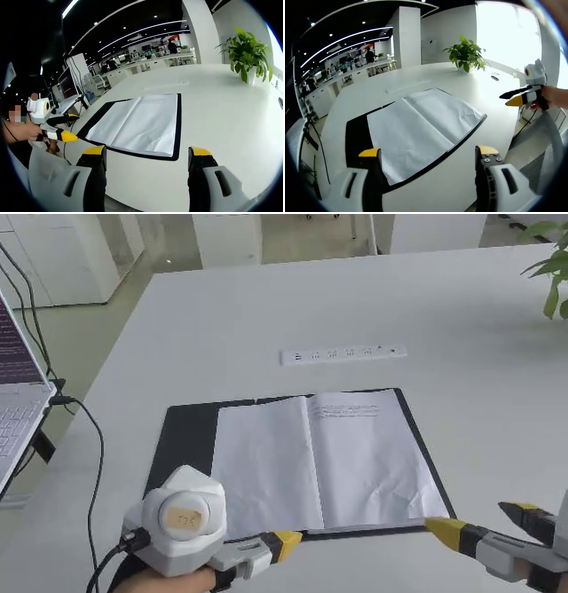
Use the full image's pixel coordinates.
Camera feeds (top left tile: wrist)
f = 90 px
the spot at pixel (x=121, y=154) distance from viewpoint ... 23.7cm
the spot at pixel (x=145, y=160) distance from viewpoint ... 20.6cm
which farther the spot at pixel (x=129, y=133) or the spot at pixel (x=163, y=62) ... the spot at pixel (x=163, y=62)
